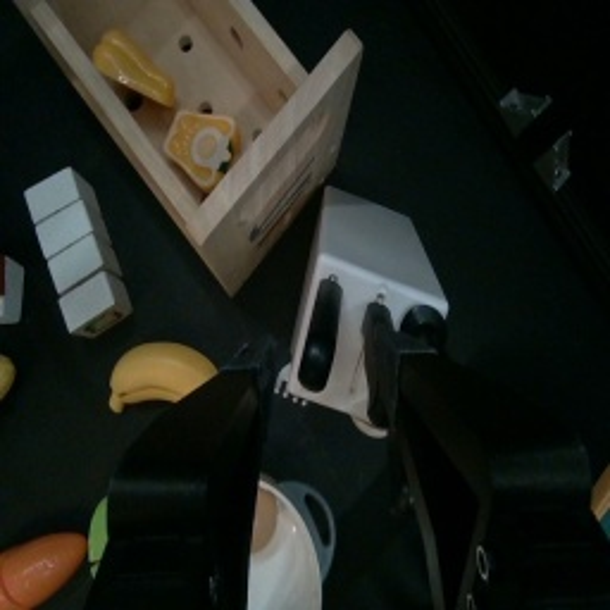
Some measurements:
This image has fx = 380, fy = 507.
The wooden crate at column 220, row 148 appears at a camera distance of 11.0 in.
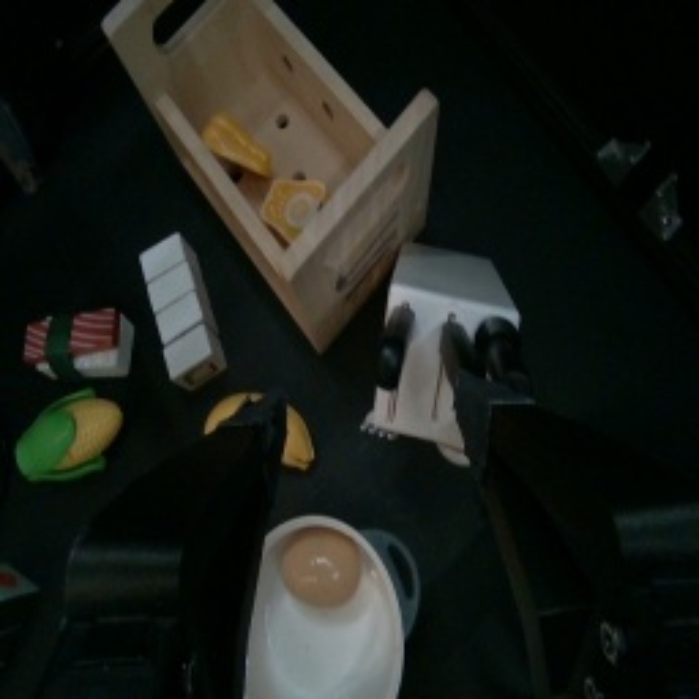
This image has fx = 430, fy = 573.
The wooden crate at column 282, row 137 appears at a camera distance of 15.0 in.
